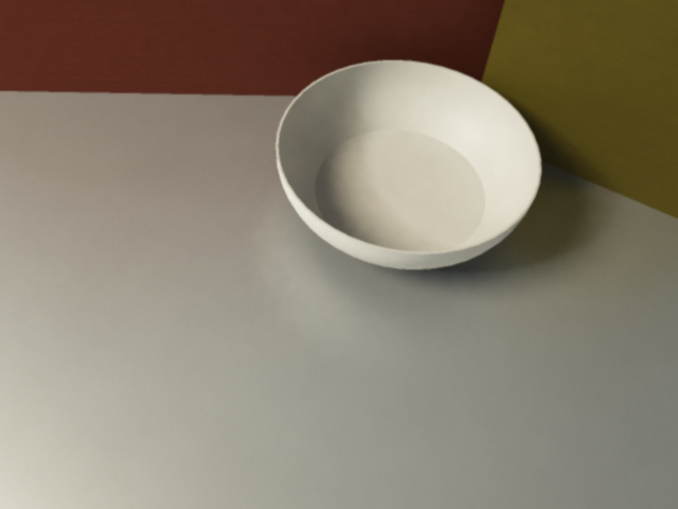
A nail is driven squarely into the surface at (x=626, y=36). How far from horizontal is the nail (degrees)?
0°
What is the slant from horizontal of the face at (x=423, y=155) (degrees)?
0°
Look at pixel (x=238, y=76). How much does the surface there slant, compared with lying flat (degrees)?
90°
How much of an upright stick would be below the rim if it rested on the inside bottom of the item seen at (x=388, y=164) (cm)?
4 centimetres
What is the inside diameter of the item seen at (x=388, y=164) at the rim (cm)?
14 centimetres
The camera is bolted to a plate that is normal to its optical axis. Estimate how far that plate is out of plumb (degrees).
54°
